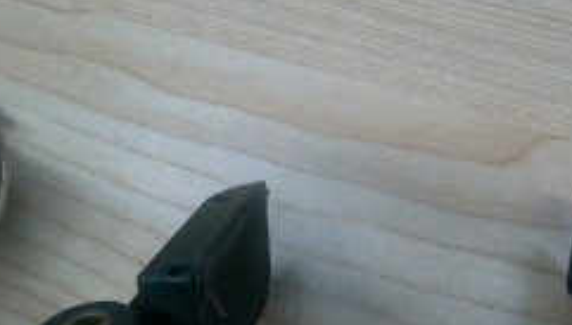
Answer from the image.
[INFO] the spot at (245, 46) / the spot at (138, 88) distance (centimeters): 3
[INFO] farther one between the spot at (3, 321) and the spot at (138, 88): spot at (138, 88)
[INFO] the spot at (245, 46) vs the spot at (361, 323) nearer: spot at (361, 323)
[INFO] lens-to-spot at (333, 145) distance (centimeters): 13
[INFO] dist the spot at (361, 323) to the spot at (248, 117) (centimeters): 6
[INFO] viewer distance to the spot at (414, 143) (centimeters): 12
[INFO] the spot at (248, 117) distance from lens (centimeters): 13
